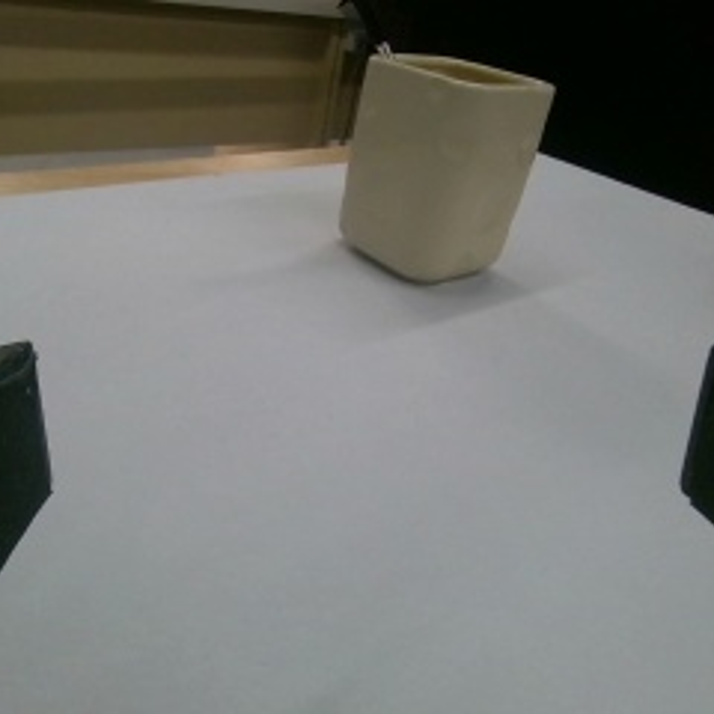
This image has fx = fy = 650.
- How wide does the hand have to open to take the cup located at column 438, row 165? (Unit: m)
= 0.099
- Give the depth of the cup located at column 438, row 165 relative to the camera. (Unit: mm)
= 322
